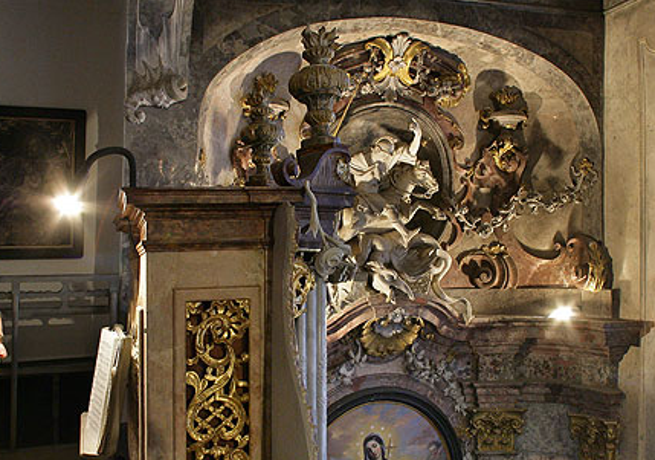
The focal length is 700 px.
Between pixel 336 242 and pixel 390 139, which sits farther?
pixel 390 139

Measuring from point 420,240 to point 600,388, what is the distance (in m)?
1.67

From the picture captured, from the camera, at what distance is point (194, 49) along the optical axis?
14.1 feet

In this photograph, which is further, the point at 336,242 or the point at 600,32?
the point at 600,32

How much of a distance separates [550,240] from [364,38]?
207 cm

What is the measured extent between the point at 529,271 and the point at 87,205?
11.1 ft

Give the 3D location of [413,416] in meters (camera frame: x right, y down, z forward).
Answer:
(0.65, 1.41, 5.16)

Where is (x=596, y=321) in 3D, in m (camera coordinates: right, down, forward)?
(1.86, 0.63, 4.74)

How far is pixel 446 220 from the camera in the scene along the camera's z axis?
527 centimetres

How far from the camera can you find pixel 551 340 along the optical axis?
516cm

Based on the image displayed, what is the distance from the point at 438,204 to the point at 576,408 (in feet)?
6.03

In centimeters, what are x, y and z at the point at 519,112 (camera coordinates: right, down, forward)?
(144, -87, 531)

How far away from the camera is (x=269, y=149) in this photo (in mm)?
1977

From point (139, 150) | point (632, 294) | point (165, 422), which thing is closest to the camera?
point (165, 422)

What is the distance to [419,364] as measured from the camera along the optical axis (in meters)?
5.18

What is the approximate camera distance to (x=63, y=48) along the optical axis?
534 cm

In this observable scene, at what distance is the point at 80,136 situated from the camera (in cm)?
530

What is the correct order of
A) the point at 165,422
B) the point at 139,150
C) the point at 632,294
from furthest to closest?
1. the point at 632,294
2. the point at 139,150
3. the point at 165,422

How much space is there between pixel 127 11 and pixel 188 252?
2848 millimetres

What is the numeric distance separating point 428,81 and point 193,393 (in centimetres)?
396

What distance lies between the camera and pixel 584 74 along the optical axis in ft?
16.7

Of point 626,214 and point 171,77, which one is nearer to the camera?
point 171,77

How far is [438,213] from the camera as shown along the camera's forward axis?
206 inches
